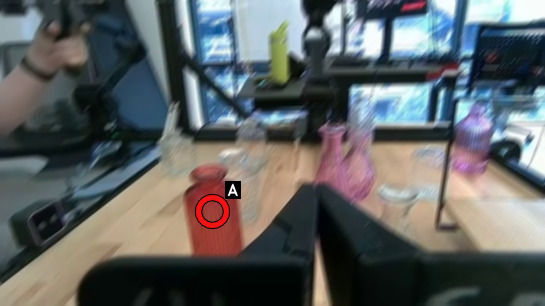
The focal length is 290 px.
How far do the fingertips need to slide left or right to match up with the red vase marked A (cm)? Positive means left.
8.4
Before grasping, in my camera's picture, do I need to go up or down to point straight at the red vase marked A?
down
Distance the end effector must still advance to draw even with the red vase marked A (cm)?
13.8
